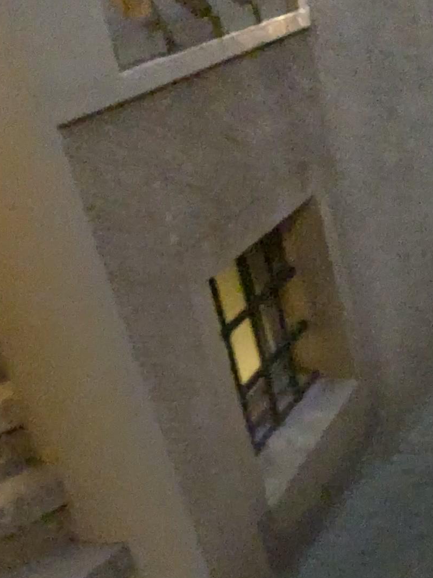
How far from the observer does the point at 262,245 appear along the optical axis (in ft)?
9.76

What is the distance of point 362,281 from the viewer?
3404 millimetres

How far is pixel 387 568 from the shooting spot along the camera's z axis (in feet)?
8.04

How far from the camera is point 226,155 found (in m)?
2.44

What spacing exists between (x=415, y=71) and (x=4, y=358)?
9.93 feet

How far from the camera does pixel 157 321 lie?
206 centimetres

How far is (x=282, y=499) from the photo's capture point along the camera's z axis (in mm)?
2566

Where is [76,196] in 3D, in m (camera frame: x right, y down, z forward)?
(-0.29, -0.19, 1.82)

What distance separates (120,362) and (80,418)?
151 mm

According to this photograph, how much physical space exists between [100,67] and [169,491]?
97 cm

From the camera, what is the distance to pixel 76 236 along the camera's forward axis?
1.80m

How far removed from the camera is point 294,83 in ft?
9.60

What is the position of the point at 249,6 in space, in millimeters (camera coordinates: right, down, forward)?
(101, -868, 2760)

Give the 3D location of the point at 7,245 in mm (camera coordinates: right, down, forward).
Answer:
(-416, -88, 1708)

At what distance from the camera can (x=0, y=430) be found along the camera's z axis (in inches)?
77.7
